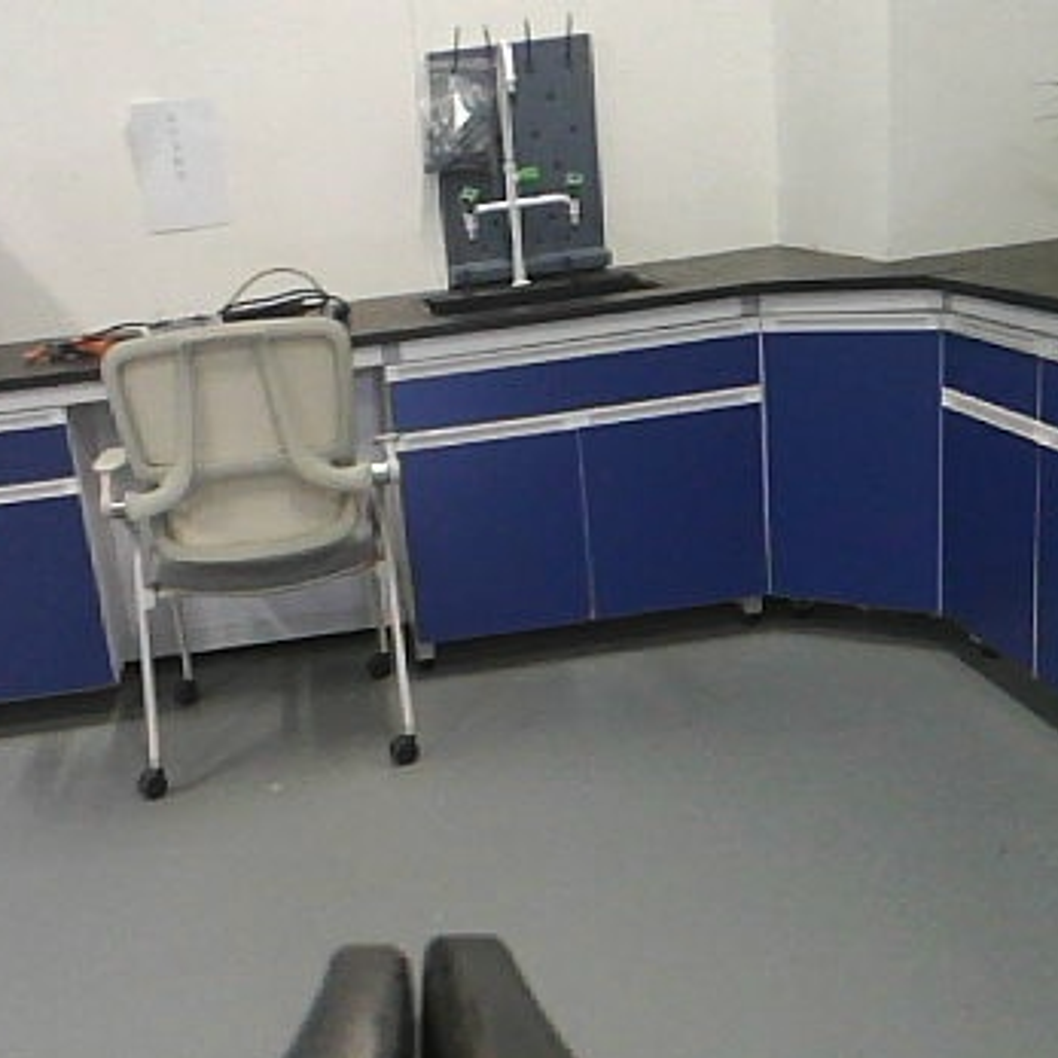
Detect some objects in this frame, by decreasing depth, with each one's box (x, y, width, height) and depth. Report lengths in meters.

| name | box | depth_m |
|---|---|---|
| white paper sheet | [128, 101, 104, 131] | 3.472 |
| black cable | [216, 265, 135, 58] | 3.250 |
| blue cabinet | [390, 329, 378, 314] | 3.050 |
| blue cabinet | [762, 329, 180, 284] | 2.891 |
| white office chair | [95, 317, 323, 482] | 2.610 |

